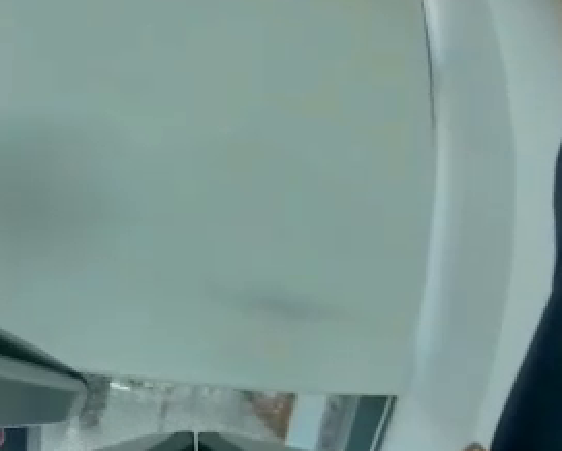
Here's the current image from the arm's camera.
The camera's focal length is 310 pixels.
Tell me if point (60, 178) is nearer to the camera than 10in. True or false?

False

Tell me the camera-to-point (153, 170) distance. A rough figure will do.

Approximately 22in

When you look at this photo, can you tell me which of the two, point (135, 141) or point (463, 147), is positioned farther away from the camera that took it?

Point (463, 147)

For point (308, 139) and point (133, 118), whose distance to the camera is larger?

Point (308, 139)

